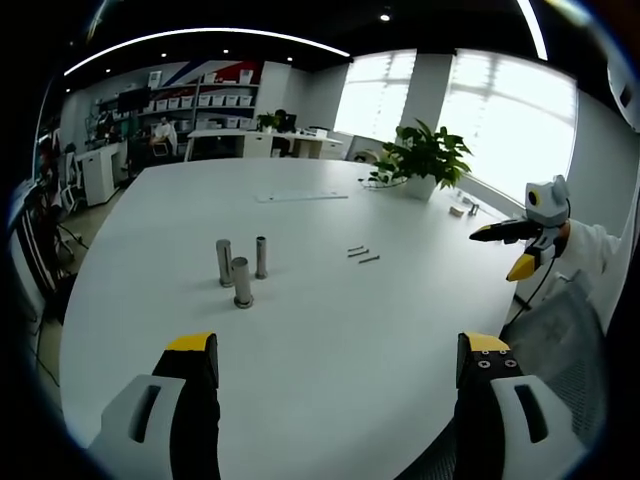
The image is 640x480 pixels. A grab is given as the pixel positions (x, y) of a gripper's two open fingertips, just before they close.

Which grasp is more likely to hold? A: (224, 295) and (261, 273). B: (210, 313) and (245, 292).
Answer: A

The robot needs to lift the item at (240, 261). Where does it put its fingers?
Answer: [[225, 284], [258, 281]]

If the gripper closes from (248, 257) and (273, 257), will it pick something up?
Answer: Yes

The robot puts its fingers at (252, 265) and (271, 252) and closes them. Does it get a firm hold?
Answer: Yes

